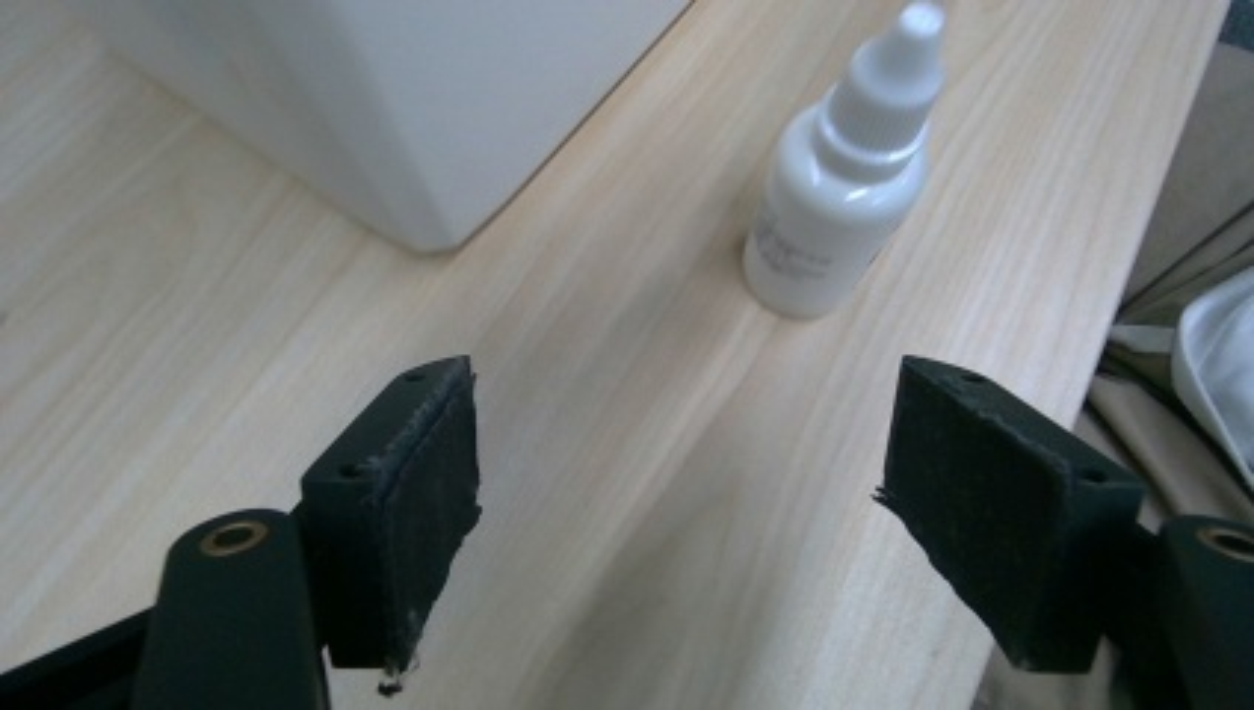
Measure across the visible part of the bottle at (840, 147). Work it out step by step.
Actual size: about 3.0 cm
Endpoints: (798, 116), (915, 202)
Size in pixels = sqrt((915 - 798)^2 + (202 - 116)^2) = 145 px
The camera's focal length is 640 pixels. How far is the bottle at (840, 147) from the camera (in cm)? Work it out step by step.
Depth = focal length * actual size / size in pixels = 640 * 3.0 / 145 = 13.2 cm
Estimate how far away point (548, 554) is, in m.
0.153
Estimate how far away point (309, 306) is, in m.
0.175
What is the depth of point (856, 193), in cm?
12.8
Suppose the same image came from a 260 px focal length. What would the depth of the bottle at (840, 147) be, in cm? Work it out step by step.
Depth = focal length * actual size / size in pixels = 260 * 3.0 / 145 = 5.4 cm
